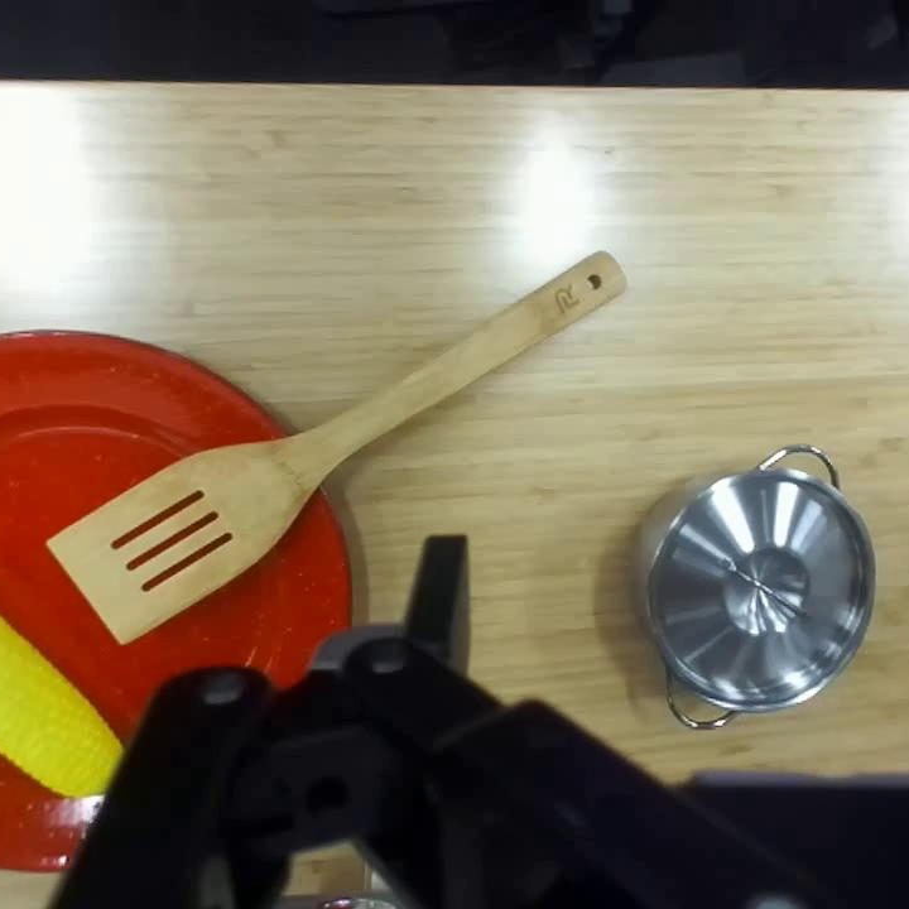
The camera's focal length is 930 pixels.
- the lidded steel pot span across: 122 mm
